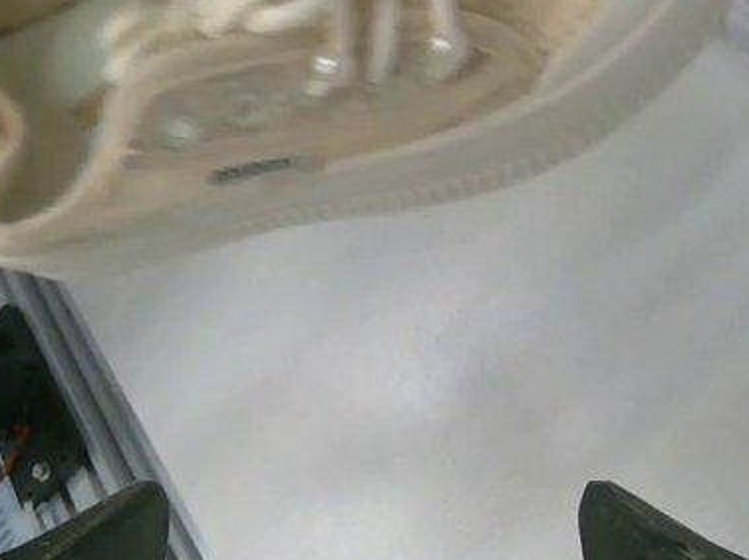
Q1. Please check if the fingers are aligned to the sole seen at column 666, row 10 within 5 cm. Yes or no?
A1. No

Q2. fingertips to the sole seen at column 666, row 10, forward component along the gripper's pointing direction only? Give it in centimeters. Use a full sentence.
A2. Only counting the approach direction, the sole seen at column 666, row 10 is forward of the fingertip plane by 11.1 cm.

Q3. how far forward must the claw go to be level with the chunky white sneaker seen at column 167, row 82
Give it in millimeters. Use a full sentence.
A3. The axial distance from the jaws to the chunky white sneaker seen at column 167, row 82 is 90 mm.

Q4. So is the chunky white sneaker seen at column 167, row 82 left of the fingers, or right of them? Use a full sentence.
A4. Relative to the end effector, the chunky white sneaker seen at column 167, row 82 falls on the left.

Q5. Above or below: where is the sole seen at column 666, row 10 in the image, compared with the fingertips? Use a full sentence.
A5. The sole seen at column 666, row 10 appears above the fingertips in the image.

